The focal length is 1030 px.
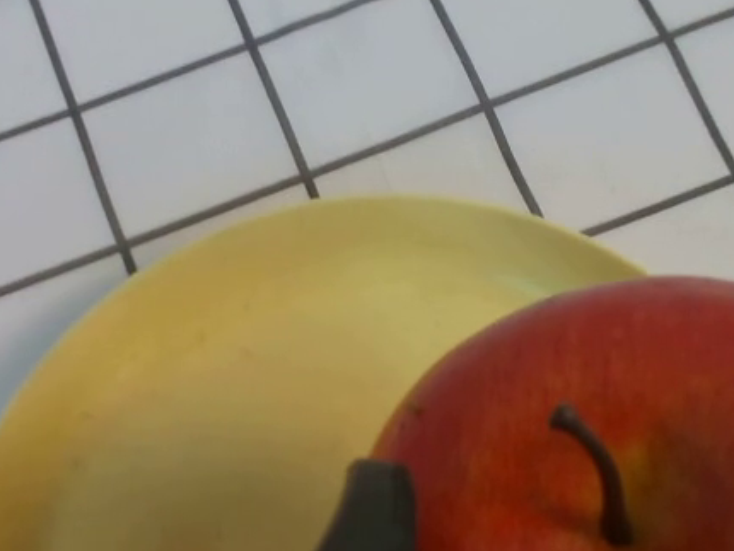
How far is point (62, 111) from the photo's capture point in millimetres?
273

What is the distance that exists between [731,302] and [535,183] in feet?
0.509

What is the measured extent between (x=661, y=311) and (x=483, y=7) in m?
0.186

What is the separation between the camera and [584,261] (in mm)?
239

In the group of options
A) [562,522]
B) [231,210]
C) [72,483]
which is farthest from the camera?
[231,210]

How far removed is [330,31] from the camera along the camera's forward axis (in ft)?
0.914

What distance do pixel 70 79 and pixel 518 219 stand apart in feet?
0.410

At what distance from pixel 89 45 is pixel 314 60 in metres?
0.060

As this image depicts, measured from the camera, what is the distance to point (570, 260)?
0.788 ft

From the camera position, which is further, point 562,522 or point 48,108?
point 48,108

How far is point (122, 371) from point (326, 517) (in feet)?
0.193

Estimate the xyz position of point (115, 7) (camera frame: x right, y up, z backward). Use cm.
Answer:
(-6.8, 7.2, -28.3)

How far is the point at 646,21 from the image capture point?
0.277 m

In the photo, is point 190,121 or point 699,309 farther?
point 190,121

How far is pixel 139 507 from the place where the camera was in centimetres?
23.5

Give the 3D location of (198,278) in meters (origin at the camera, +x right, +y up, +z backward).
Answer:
(-0.039, -0.001, -0.241)

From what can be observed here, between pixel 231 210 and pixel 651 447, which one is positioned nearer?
pixel 651 447

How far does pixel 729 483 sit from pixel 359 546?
3.5 cm

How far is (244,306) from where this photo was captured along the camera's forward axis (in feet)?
0.806

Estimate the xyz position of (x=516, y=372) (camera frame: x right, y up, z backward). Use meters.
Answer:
(0.016, -0.010, -0.109)

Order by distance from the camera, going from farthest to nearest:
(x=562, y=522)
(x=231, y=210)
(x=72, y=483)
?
(x=231, y=210)
(x=72, y=483)
(x=562, y=522)

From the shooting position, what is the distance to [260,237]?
241 mm

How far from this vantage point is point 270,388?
0.243 m
